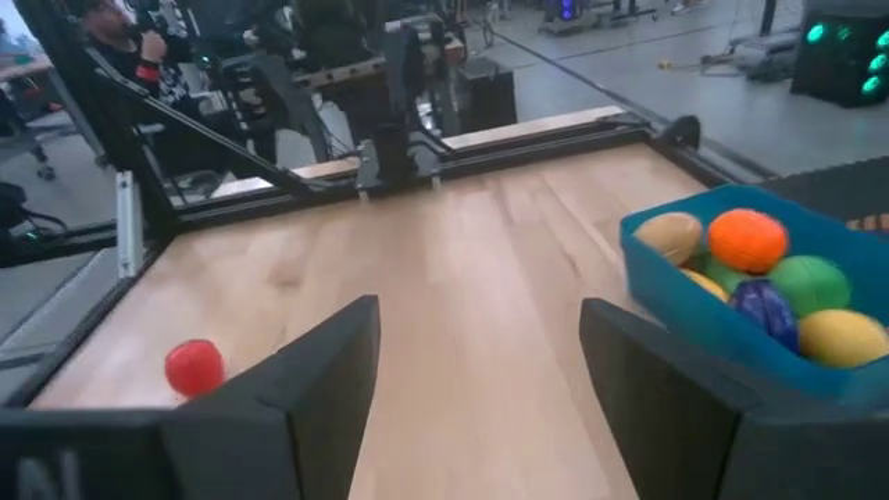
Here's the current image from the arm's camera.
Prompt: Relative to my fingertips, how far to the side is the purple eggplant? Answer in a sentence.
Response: The left-right offset of the purple eggplant with respect to the end effector is 7.6 in to the right.

